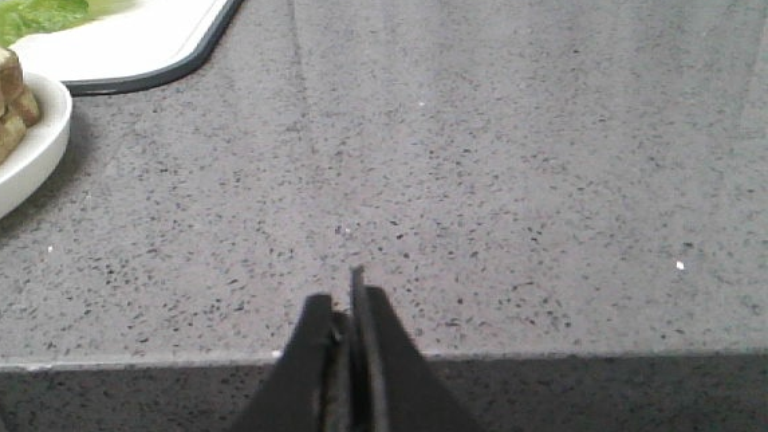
Question: Tell me how to nudge the arm so it's aiming right at the lettuce. (Unit: metres) Number only. Use signs: + is right and down.
Answer: (-0.211, -0.007)

Question: What is the remaining forward travel for the fingers to reach the lettuce in metres? Number only.
Answer: 0.390

